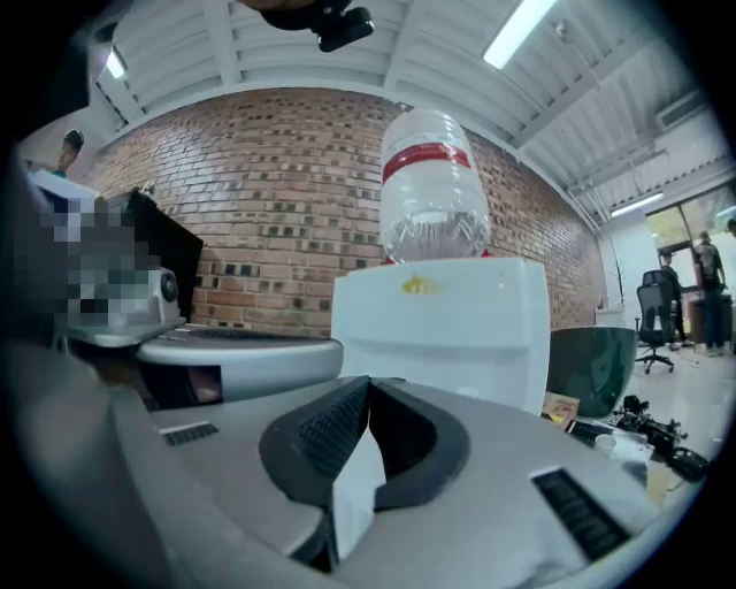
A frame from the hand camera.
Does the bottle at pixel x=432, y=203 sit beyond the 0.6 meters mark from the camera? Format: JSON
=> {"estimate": false}
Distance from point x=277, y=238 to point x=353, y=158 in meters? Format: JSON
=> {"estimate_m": 0.573}
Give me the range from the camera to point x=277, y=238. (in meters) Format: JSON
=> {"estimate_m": 0.644}
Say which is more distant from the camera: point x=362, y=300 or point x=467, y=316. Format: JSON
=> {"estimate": "point x=362, y=300"}
